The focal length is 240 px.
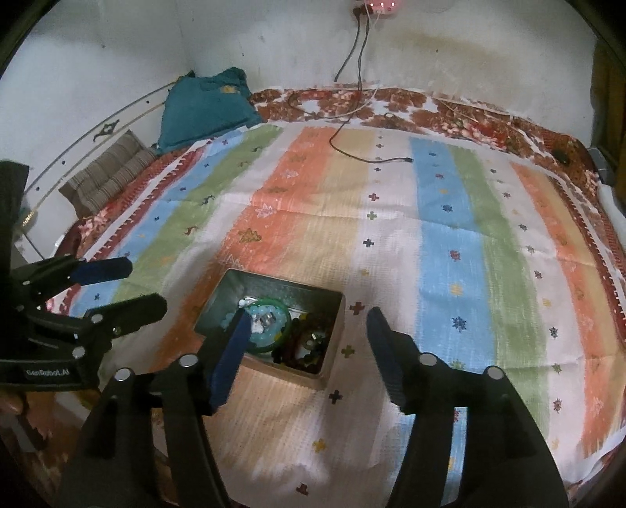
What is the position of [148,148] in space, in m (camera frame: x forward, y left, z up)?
(0.696, 0.629, 0.412)

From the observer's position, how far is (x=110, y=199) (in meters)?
0.559

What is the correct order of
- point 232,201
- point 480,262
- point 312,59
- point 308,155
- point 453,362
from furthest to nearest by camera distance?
point 312,59, point 308,155, point 232,201, point 480,262, point 453,362

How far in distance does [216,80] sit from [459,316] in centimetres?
127.9

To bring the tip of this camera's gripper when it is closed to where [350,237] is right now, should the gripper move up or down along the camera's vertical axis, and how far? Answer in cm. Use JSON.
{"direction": "up", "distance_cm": 6.5}

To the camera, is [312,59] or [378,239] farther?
[312,59]

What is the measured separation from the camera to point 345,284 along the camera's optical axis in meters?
0.321

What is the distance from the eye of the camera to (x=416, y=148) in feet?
1.820

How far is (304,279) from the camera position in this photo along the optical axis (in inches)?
13.13

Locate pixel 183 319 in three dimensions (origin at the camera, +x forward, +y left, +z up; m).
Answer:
(0.291, 0.178, -0.089)

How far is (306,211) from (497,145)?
2.378ft

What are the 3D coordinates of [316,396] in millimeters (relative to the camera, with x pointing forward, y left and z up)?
(226, -4, -150)

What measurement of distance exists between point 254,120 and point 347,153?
0.427 m

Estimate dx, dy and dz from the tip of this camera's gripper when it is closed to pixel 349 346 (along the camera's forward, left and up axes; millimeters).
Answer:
(133, -41, -68)

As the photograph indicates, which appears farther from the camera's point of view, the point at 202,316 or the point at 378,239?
the point at 378,239

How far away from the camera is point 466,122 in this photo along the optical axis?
0.638 metres

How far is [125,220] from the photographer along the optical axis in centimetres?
48.0

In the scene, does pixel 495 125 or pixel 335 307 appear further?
pixel 495 125

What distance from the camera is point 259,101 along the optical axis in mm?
867

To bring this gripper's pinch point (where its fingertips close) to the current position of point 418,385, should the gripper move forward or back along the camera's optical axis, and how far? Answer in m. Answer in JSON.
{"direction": "back", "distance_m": 0.064}

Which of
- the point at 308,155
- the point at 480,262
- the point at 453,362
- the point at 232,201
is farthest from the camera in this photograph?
the point at 308,155

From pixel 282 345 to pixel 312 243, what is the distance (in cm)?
16.9

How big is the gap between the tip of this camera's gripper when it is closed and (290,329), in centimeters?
16.0

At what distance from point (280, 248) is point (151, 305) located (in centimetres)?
26.6

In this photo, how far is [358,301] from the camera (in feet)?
0.990

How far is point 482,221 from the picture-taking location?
0.364 m

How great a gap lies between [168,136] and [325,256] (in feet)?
2.656
